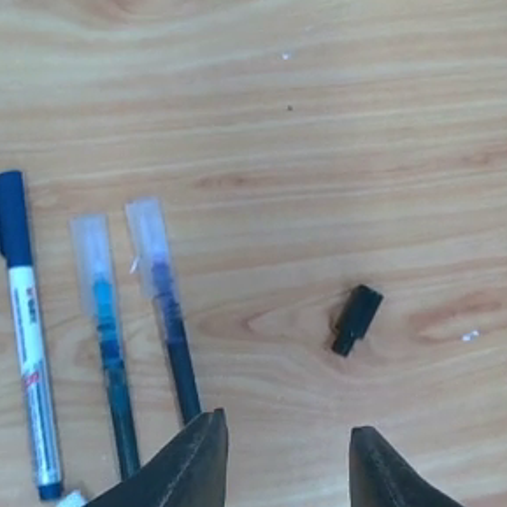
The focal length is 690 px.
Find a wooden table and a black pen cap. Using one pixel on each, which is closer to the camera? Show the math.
Wooden table: pixel (506, 95), depth ≈ 35.4 cm
Black pen cap: pixel (357, 318), depth ≈ 31.7 cm
Compare the depths: 31.7 < 35.4
Closer: black pen cap
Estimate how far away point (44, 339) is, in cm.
30.0
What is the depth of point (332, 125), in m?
0.33
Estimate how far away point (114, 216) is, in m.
0.31
